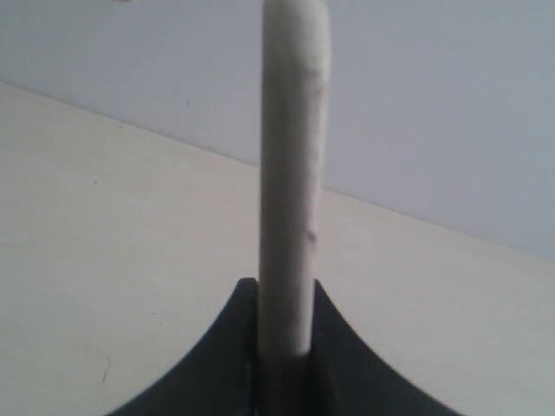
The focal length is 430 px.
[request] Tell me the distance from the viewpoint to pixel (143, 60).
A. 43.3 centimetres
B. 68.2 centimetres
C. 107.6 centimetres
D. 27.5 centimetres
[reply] A
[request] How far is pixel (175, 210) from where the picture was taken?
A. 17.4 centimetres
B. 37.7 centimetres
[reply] B
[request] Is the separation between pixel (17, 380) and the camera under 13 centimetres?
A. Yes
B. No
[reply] B
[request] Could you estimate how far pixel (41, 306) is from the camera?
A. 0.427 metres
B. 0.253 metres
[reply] B
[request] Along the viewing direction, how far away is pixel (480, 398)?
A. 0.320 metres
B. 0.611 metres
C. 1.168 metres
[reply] A
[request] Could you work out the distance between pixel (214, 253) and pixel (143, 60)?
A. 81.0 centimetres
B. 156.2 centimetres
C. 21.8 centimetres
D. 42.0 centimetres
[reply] C
